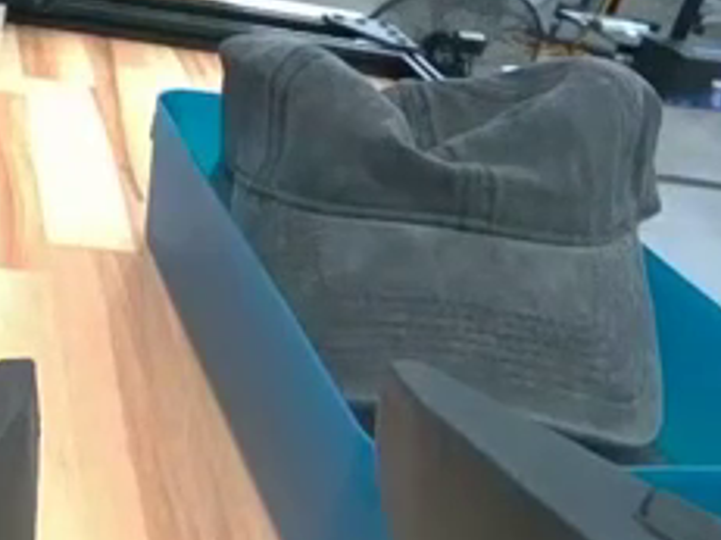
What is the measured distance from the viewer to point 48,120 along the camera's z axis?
0.545m

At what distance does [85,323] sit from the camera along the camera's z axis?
1.275 feet

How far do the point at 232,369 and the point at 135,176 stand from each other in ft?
0.630

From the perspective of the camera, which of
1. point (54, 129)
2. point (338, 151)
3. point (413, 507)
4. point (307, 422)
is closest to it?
point (413, 507)

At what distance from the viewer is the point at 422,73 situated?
822 millimetres

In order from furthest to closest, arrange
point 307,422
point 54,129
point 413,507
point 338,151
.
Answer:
point 54,129, point 338,151, point 307,422, point 413,507

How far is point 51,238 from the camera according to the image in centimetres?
43.6

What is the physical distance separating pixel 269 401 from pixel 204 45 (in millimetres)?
462

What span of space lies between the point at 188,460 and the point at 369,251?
0.310 feet

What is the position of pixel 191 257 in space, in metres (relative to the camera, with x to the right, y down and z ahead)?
(-0.067, -0.005, 0.396)

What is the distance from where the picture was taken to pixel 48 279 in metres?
0.409

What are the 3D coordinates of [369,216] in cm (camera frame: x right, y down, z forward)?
(0.1, -1.9, 36.2)

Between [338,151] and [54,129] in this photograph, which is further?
[54,129]

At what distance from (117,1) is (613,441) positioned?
1.771 ft

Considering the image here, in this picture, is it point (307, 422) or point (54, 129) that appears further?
point (54, 129)

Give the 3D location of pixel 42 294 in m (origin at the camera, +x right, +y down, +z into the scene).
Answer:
(-0.129, 0.011, 0.396)

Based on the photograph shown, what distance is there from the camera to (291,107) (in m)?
0.370

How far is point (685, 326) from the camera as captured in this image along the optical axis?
0.410 metres

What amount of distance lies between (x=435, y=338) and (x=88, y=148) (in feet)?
0.869

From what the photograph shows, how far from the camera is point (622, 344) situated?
358 millimetres

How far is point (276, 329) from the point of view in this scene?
0.316m

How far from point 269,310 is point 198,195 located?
0.284 feet

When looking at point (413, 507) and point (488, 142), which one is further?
point (488, 142)
